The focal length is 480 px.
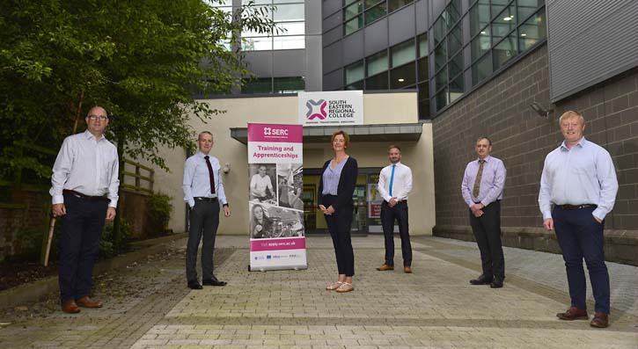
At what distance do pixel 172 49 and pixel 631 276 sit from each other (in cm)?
665

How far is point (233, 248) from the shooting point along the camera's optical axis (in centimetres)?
1104

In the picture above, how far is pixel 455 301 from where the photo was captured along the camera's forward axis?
4801mm

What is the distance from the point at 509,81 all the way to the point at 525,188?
8.53 feet

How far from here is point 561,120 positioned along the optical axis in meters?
4.14

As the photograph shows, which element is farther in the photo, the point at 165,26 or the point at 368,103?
the point at 368,103

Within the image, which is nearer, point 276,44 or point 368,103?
point 368,103

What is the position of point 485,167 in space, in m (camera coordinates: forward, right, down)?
(5.82, 2.04, -0.09)

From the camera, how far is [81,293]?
14.9ft

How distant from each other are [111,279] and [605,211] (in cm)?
570

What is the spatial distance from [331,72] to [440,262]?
44.3 feet

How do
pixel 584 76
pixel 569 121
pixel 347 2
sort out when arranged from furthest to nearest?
pixel 347 2 > pixel 584 76 > pixel 569 121

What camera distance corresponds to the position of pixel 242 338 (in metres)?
3.46

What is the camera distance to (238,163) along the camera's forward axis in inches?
674

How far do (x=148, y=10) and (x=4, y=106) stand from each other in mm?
1955

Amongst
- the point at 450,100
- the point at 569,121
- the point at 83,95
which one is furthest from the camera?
the point at 450,100

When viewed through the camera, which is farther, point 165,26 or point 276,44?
point 276,44

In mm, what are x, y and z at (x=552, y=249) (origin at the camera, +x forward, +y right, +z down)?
(9227, 4529, 1453)

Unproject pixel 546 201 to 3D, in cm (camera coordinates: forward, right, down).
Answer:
(427, 205, 25)

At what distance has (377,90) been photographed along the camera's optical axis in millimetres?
17531

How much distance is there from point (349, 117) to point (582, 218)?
42.0ft

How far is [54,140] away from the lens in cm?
708

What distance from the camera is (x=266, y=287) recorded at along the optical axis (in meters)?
5.65
